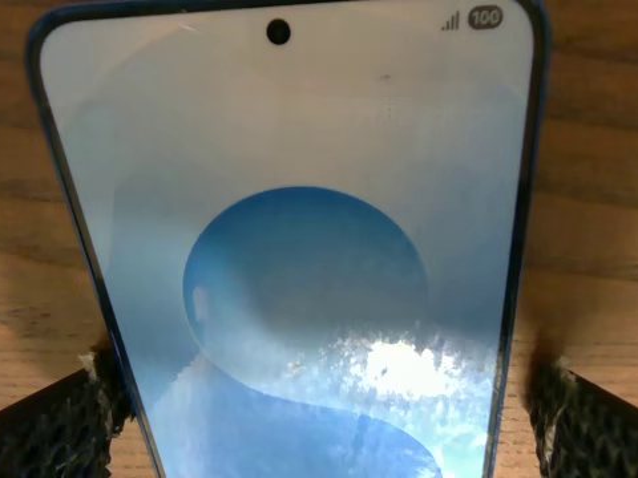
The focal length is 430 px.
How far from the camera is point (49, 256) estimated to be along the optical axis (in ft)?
0.279

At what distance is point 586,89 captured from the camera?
7.0 centimetres

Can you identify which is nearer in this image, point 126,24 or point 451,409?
point 126,24

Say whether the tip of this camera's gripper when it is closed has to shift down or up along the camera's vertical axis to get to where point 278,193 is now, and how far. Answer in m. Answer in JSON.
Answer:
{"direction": "up", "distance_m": 0.042}

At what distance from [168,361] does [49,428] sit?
0.023m

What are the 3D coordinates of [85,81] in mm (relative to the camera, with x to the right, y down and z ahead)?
(-38, -26, 71)

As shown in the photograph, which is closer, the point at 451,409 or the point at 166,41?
the point at 166,41

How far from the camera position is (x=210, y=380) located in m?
0.093

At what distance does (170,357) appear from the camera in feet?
0.300

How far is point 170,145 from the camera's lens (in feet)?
0.244

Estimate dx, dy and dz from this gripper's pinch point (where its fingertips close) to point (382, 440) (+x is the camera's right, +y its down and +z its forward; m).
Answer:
(0.013, 0.012, 0.003)

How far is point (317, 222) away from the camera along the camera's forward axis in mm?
79

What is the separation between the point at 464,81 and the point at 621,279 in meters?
0.052

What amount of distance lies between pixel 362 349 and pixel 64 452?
2.36 inches

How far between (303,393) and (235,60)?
0.067m

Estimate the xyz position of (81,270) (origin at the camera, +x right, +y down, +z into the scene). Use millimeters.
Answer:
(-47, 6, 86)

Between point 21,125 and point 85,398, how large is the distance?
5.3cm

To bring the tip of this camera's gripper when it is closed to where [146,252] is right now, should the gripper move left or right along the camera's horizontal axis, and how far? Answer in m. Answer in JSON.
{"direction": "left", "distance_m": 0.034}

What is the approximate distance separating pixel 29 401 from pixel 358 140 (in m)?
0.073

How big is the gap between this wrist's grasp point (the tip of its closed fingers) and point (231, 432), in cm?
2.4

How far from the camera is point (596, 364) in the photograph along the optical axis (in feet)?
0.302

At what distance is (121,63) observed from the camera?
2.75 inches

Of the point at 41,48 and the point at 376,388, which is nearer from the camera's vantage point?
the point at 41,48

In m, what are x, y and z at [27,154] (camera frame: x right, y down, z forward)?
(-0.052, -0.015, 0.077)

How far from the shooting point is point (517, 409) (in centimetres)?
9.8
